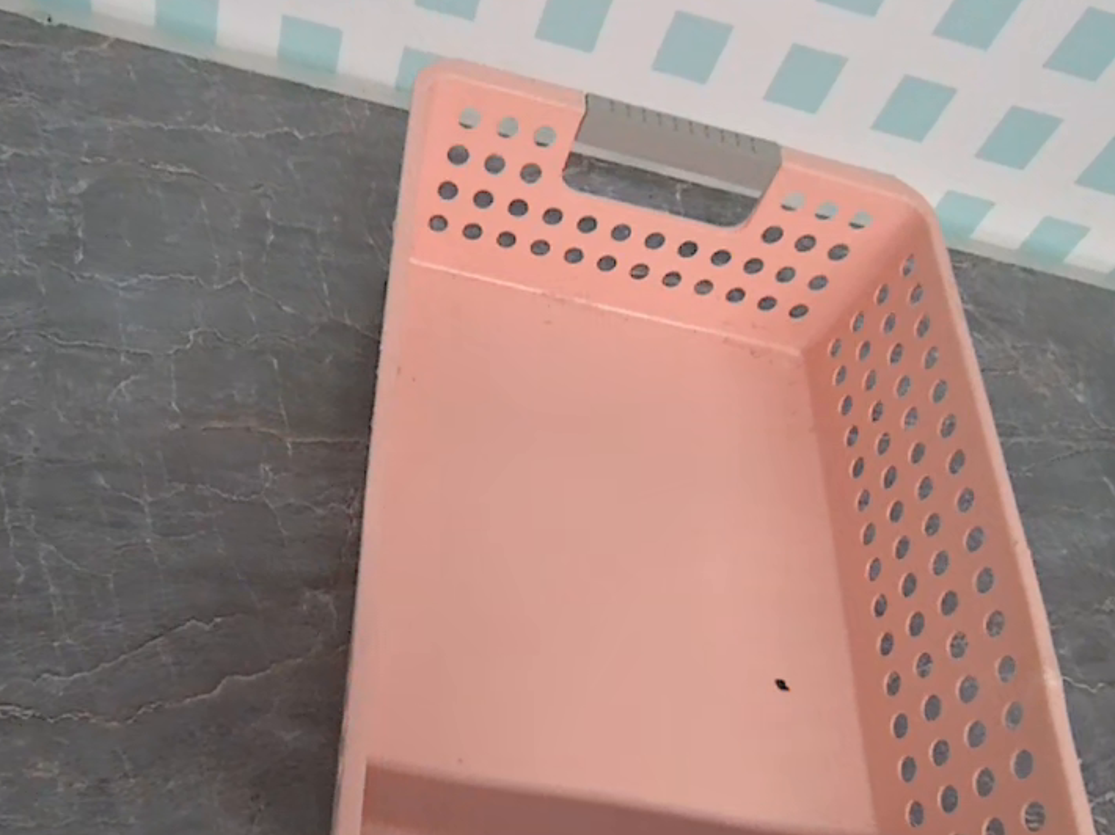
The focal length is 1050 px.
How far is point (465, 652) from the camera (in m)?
0.365
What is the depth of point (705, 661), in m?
0.387
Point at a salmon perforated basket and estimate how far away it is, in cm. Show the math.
Pixel: (709, 765)
Endpoints: (366, 512), (1034, 580)
Span in the image = sqrt((1034 - 366)**2 + (580 - 512)**2) = 671 px
Actual span ~ 22.0 cm
Distance from the camera = focal length * actual span / span in the image = 1050 * 22.0 / 671 = 34.4 cm
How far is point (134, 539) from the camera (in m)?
0.360
